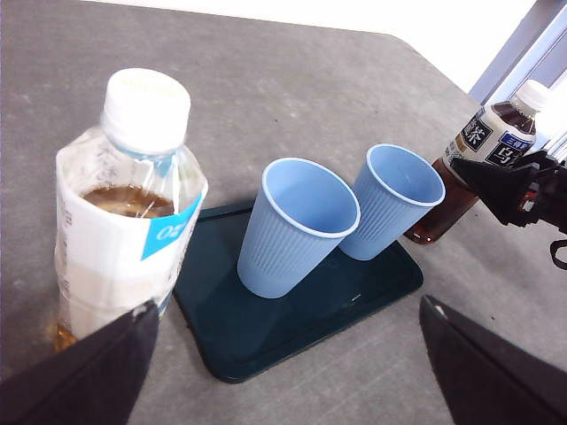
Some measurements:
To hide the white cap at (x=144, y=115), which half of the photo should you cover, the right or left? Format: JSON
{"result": "left"}
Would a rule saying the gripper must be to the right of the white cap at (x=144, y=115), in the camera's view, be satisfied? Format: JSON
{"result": "yes"}
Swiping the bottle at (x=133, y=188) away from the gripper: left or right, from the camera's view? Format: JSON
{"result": "left"}
